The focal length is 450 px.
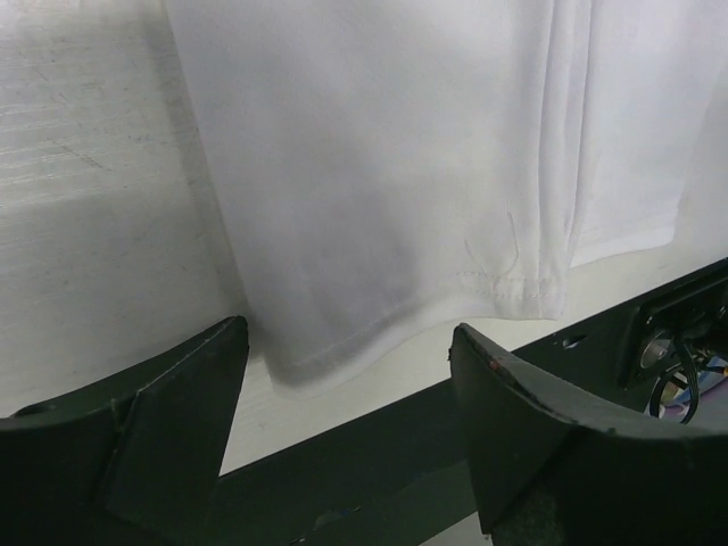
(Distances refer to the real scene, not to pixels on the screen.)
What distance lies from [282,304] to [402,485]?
143mm

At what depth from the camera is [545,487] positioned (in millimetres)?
70

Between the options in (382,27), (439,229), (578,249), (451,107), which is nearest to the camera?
(382,27)

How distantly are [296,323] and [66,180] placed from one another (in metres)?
0.082

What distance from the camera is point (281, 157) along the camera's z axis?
13.2cm

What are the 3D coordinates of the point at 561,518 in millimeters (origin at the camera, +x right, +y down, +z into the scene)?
(30, 36, 66)

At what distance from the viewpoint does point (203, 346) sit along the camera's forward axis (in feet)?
0.374

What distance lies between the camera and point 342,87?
13.1 centimetres

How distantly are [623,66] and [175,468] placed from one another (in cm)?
21.1

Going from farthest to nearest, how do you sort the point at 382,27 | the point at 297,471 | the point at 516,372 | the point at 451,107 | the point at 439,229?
the point at 297,471, the point at 439,229, the point at 451,107, the point at 382,27, the point at 516,372

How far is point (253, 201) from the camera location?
0.134 metres

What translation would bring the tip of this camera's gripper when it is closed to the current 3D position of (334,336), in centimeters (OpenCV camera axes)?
(-0.5, 0.5, 2.3)

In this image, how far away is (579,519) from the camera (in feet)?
0.206

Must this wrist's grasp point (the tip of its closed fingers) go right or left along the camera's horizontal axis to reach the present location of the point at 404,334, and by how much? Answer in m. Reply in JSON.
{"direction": "right", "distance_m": 0.023}

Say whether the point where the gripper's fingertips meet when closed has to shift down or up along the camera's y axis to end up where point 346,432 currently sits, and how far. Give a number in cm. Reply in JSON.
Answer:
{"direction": "down", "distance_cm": 5.3}

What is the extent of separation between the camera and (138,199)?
0.392ft

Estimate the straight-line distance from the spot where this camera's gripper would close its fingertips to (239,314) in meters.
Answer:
0.036

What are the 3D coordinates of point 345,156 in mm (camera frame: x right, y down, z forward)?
(-5, -38, 142)

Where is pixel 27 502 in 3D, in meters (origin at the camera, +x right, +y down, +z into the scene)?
(-0.043, 0.029, 0.057)

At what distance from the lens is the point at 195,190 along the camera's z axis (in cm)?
12.5

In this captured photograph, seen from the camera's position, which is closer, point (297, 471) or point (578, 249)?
point (297, 471)

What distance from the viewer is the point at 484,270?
19.5 centimetres

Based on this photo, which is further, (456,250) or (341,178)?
(456,250)

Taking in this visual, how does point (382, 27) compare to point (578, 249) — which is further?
point (578, 249)

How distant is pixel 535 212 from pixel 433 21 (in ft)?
0.303

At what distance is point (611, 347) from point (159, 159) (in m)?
0.282

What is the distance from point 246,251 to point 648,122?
0.618 ft
